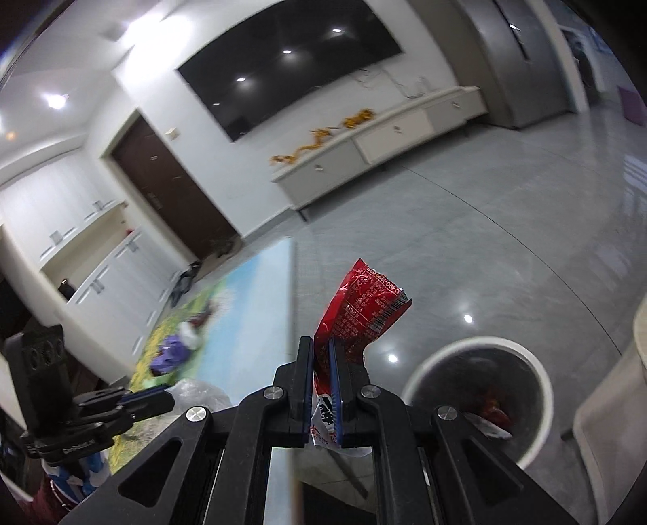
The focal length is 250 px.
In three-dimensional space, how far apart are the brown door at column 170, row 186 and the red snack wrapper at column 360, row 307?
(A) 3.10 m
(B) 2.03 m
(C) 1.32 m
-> A
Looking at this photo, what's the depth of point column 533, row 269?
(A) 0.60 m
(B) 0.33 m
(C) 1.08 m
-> A
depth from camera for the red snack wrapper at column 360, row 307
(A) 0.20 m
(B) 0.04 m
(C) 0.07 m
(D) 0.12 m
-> D
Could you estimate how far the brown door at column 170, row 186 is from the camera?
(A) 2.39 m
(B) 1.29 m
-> A
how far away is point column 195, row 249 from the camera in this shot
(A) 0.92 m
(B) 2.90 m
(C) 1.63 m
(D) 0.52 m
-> B
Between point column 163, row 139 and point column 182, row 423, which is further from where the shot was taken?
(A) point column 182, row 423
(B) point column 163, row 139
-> B
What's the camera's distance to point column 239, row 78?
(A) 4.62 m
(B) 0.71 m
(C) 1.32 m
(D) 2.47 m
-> C
